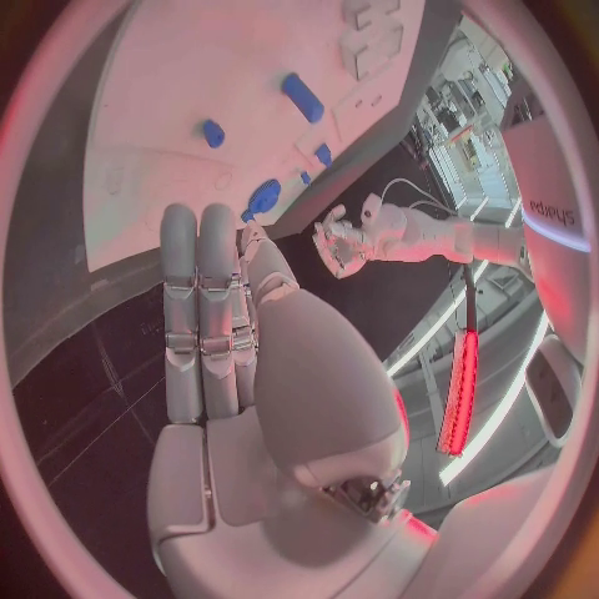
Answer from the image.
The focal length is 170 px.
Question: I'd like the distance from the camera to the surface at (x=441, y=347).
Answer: 94.3 inches

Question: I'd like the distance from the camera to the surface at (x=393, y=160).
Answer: 23.3 inches

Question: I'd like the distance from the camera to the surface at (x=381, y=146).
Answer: 17.1 inches

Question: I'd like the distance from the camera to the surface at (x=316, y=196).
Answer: 19.3 inches

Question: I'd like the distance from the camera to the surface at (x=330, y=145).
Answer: 9.8 inches

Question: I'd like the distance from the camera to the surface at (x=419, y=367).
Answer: 102.0 inches

